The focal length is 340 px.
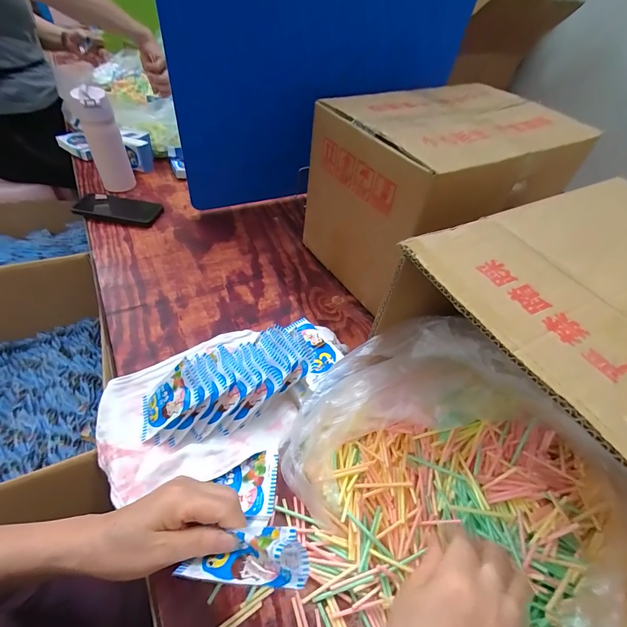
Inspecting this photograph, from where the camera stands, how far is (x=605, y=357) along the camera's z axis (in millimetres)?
243

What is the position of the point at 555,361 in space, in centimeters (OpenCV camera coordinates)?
(16.7, 3.3, 23.4)

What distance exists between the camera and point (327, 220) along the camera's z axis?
1.991 feet

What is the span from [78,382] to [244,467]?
0.484m

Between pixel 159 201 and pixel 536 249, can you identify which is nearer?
pixel 536 249

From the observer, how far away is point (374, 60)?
23.31 inches

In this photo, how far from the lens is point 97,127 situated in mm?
672

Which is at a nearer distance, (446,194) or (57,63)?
(446,194)

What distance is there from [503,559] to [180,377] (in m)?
0.360

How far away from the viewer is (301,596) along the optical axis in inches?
13.02

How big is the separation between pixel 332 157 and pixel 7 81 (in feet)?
2.877

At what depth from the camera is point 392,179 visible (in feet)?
1.423

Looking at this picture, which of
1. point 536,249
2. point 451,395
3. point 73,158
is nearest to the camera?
point 536,249

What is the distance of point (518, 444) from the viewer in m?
0.385

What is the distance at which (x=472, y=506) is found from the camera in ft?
1.156

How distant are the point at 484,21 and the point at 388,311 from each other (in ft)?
2.658

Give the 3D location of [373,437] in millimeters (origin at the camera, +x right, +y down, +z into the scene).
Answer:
(72, 149, 408)

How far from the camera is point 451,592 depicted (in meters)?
0.236

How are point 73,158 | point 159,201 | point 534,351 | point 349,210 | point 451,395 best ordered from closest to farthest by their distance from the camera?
1. point 534,351
2. point 451,395
3. point 349,210
4. point 159,201
5. point 73,158

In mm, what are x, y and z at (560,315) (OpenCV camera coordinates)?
(195, 1, 268)

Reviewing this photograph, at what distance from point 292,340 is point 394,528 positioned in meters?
0.237

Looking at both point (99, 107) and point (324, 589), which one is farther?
point (99, 107)

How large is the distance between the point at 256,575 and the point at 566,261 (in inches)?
14.99
